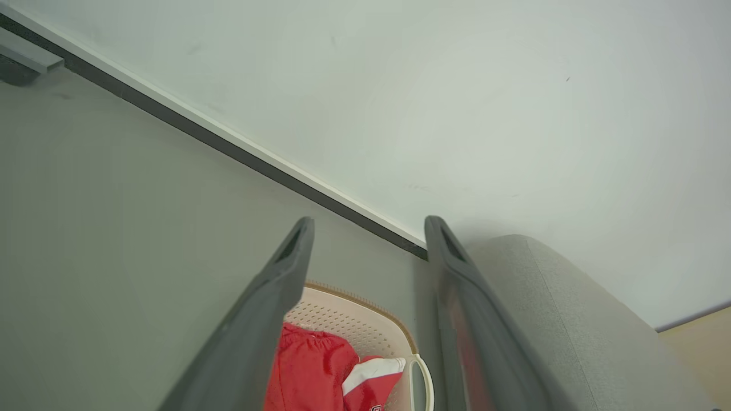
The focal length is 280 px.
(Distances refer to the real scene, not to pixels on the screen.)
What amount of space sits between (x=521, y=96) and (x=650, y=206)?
574mm

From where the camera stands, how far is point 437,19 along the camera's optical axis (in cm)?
47.5

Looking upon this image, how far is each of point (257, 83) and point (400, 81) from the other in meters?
0.29

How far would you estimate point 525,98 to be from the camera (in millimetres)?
568

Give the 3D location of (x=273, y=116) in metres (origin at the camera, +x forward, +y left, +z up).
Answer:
(0.600, 0.201, 0.220)

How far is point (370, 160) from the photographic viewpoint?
26.66 inches

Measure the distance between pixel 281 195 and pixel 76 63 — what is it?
18.78 inches

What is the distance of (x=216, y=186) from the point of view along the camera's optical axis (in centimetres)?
60.2

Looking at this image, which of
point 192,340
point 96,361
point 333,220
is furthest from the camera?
point 333,220

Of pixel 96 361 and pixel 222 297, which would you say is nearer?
pixel 96 361

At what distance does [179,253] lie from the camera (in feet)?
1.58

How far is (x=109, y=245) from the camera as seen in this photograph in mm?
422

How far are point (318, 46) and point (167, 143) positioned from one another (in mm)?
381

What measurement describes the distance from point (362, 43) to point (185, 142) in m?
0.44

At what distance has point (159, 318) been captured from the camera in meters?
0.41

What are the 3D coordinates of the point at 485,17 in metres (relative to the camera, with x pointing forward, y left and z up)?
(0.473, -0.209, 0.352)

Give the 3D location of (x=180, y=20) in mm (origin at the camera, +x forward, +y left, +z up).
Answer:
(473, 331, 353)

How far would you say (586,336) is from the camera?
506 mm

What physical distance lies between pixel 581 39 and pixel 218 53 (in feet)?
2.22

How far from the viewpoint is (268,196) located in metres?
0.68

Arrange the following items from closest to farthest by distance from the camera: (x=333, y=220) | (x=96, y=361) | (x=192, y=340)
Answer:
(x=96, y=361), (x=192, y=340), (x=333, y=220)

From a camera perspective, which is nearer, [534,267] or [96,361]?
[96,361]

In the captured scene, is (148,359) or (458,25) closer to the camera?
(148,359)
